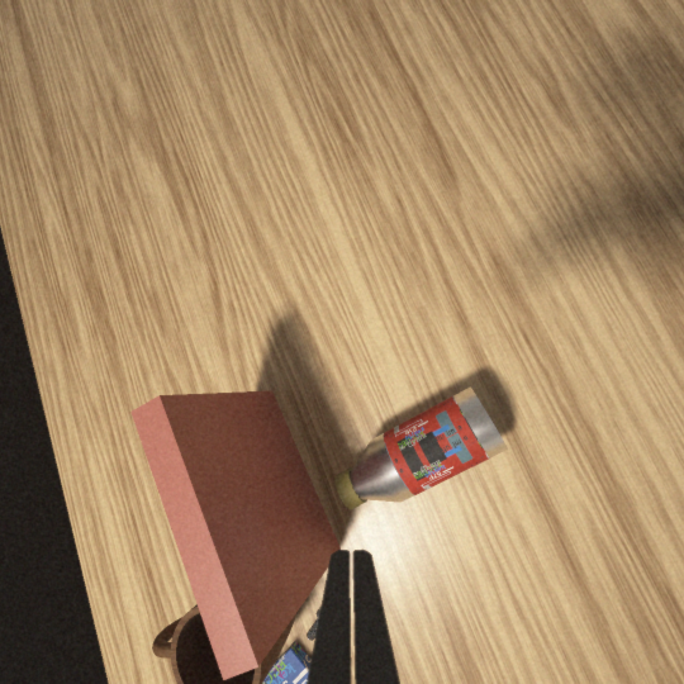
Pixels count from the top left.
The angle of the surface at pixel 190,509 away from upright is 90°.
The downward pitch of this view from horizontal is 73°.
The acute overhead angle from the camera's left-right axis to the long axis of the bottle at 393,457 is 29°.
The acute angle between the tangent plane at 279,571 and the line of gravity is 0°.
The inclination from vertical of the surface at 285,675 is 90°.
